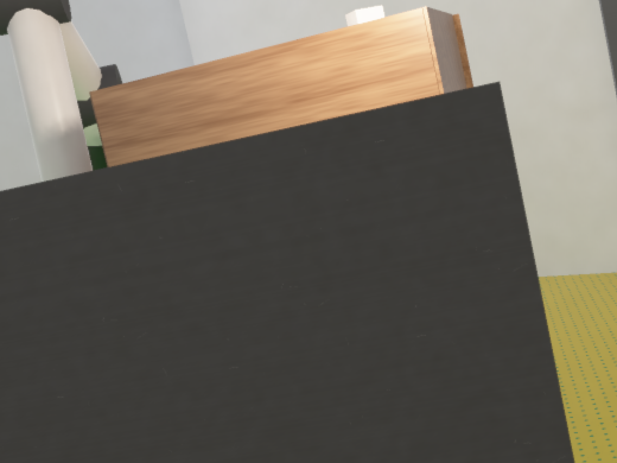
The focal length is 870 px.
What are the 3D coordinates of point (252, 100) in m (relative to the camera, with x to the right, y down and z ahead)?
(-0.065, -0.152, 1.001)

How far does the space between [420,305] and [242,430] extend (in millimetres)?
147

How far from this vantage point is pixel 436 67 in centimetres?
93.0

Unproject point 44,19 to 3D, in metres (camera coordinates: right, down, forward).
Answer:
(-0.381, -0.306, 1.256)

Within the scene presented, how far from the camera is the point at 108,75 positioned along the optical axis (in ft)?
4.66

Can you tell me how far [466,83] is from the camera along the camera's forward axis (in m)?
1.09

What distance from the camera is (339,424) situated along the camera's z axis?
567 millimetres

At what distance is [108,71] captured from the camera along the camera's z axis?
142.3 centimetres

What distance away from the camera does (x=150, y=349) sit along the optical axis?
1.914ft

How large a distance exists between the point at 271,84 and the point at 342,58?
3.54 inches

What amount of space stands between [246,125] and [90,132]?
530mm

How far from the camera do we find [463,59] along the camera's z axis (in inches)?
42.93

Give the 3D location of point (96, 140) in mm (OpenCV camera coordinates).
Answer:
(-354, -152, 1461)

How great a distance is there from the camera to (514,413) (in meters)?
0.54

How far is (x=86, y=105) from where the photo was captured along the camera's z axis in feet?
4.63

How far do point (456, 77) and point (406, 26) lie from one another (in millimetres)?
127

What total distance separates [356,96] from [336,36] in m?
0.07
